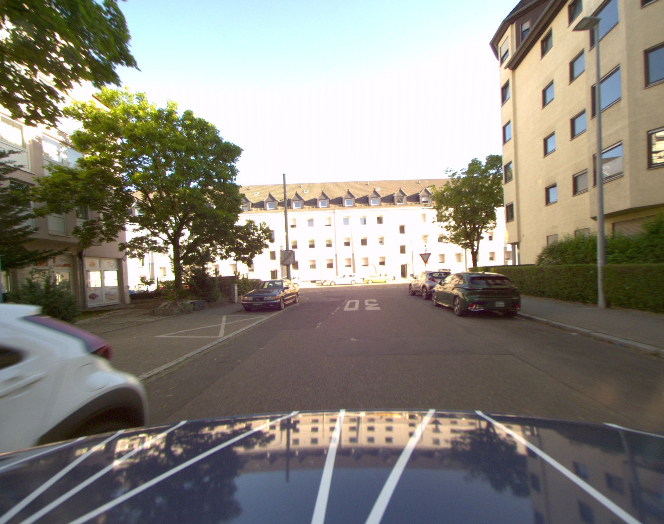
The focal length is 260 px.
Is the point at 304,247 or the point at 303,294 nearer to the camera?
the point at 303,294

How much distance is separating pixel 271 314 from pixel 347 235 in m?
28.5

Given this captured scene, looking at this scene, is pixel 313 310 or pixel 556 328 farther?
pixel 313 310

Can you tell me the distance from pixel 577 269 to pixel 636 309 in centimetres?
206

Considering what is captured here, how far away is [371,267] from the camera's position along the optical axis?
38.9m

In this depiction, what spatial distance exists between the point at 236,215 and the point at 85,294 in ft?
32.9

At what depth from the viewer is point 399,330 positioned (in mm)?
7155

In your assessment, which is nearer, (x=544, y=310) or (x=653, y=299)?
(x=653, y=299)

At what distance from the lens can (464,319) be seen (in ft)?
26.4

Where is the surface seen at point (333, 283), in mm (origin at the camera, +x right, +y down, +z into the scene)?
(156, 2916, 35209)

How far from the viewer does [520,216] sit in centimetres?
1682

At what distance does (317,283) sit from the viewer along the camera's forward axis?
38.9 metres

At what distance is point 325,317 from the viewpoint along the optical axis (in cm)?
996

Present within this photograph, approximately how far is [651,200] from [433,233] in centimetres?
3096

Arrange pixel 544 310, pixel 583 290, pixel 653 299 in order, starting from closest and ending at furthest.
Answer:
pixel 653 299 < pixel 583 290 < pixel 544 310

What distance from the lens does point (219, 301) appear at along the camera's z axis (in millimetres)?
14312

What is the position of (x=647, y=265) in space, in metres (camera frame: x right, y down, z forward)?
(9.25, 0.12, 7.39)

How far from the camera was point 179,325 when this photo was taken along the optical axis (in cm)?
950

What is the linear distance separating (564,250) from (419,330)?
8652 millimetres

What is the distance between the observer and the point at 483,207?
19379mm

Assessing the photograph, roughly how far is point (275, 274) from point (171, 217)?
2644cm

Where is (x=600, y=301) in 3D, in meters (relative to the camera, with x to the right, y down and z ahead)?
(8.27, 1.23, 7.75)

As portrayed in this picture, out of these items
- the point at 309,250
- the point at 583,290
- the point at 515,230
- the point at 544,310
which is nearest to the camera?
the point at 583,290
